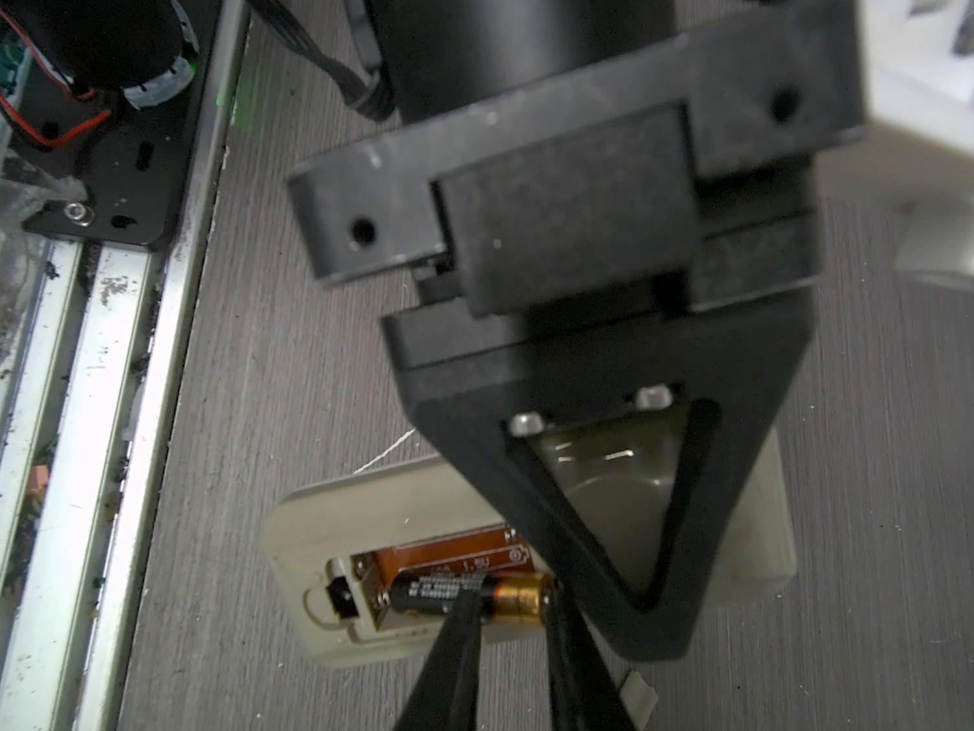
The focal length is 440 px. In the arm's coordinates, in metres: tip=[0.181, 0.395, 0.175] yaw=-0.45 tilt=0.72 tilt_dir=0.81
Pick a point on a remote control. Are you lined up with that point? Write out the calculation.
Remote control: at (380, 507)
Spot straight below the gripper: (504, 602)
Offset right in the picture ≈ -0.028 m
Offset up in the picture ≈ 0.020 m
Picture right, in the arm's axes = (cos(yaw), sin(yaw)) = (cos(-0.45), sin(-0.45)) = (0.900, -0.435)
Picture up, in the arm's axes = (-sin(yaw), cos(yaw)) = (0.435, 0.900)
Move = offset right · picture right + offset up · picture up = -0.028 · (0.900, -0.435) + 0.020 · (0.435, 0.900) = (-0.017, 0.030) m
Goal = tip + move = (0.181, 0.395) + (-0.017, 0.030) = (0.164, 0.425) m
Length of the move = √((-0.017)² + 0.030²) = 0.034 m
Lined up (within 0.02 m)? 0.034 ≥ 0.02, so no
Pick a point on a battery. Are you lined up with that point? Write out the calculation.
Battery: at (426, 591)
Spot straight below the gripper: (504, 602)
Offset right in the picture ≈ -0.017 m
Offset up in the picture ≈ 0.000 m
Picture right, in the arm's axes = (cos(yaw), sin(yaw)) = (cos(-0.45), sin(-0.45)) = (0.900, -0.435)
Picture up, in the arm's axes = (-sin(yaw), cos(yaw)) = (0.435, 0.900)
Move = offset right · picture right + offset up · picture up = -0.017 · (0.900, -0.435) + 0.000 · (0.435, 0.900) = (-0.015, 0.007) m
Goal = tip + move = (0.181, 0.395) + (-0.015, 0.007) = (0.166, 0.402) m
Length of the move = √((-0.015)² + 0.007²) = 0.017 m
Lined up (within 0.02 m)? 0.017 < 0.02, so yes
